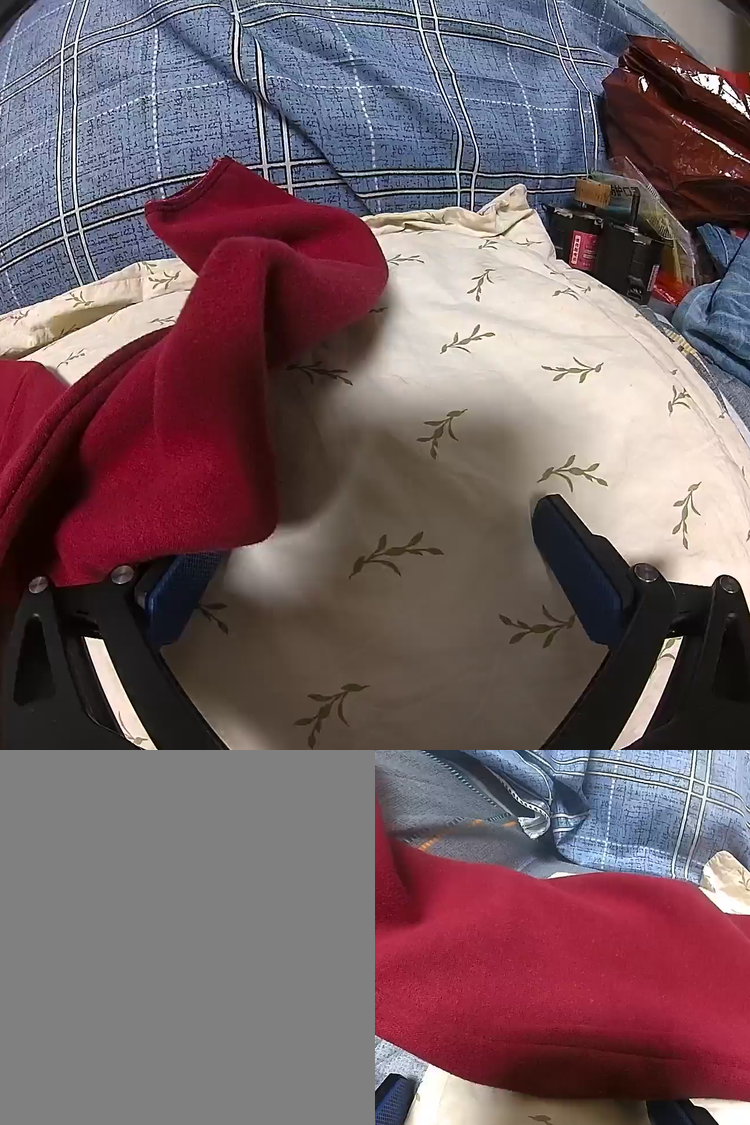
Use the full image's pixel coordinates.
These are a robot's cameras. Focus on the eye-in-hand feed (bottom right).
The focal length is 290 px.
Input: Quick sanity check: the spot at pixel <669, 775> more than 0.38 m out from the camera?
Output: no
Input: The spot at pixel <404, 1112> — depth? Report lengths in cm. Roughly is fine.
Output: 8 cm from the camera.
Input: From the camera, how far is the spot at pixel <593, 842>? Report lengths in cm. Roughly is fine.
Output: Somewhere near 23 cm.
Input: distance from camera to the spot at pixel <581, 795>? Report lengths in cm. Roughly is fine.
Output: 20 cm or so.
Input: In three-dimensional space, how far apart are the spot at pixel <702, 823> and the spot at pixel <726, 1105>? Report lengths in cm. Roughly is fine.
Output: Around 20 cm, point to point.
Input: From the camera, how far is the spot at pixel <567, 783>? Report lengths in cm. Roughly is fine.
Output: Looks like 19 cm.
